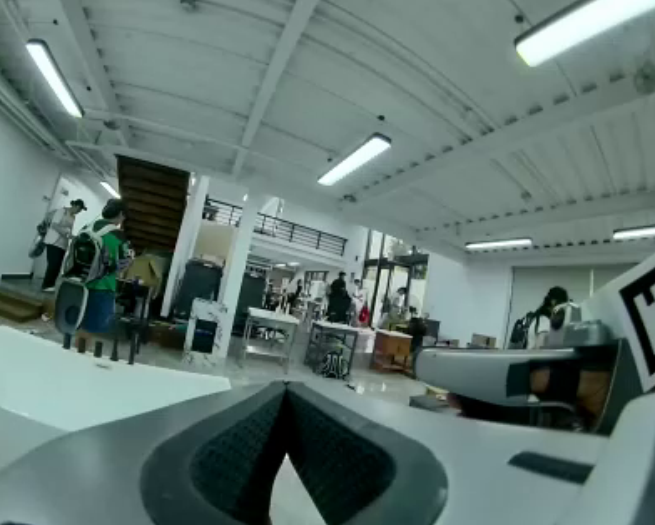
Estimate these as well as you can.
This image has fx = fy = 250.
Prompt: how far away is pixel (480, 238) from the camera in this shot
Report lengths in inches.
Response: 175 inches.

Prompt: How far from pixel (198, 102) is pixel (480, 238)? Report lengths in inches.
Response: 193 inches.

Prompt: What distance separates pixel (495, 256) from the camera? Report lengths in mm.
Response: 5437 millimetres.

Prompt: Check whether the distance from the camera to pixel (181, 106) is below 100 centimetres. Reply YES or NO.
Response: NO.

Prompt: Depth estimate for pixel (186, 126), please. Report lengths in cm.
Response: 264 centimetres.

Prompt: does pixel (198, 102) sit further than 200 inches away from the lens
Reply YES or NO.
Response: NO.

